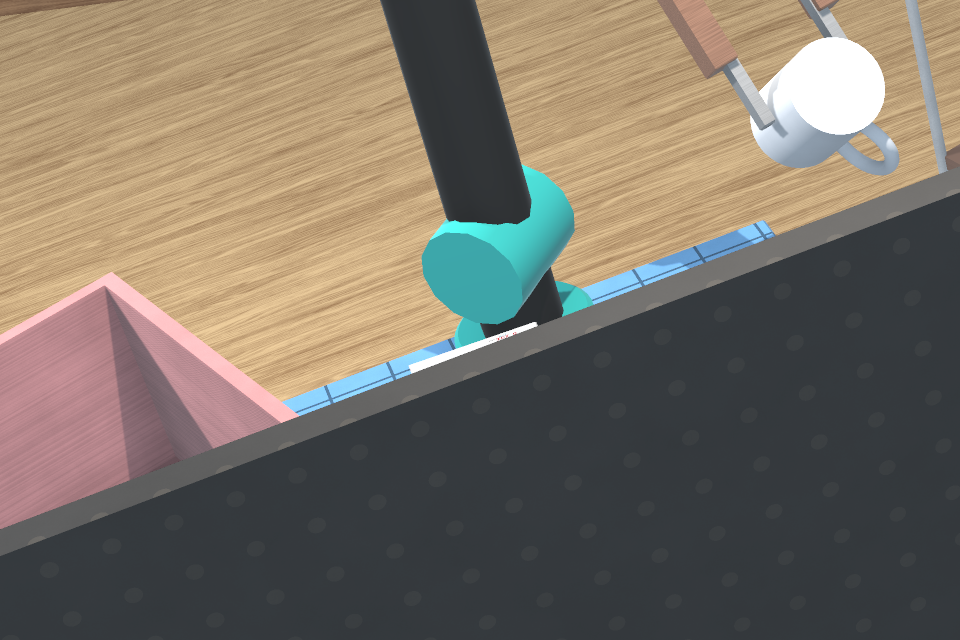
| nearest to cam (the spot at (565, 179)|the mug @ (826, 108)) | the mug @ (826, 108) |
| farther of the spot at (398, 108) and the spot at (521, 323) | the spot at (398, 108) |
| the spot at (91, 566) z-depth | 1.16 m |
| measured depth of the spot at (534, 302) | 1.99 m |
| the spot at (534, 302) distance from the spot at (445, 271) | 0.07 m |
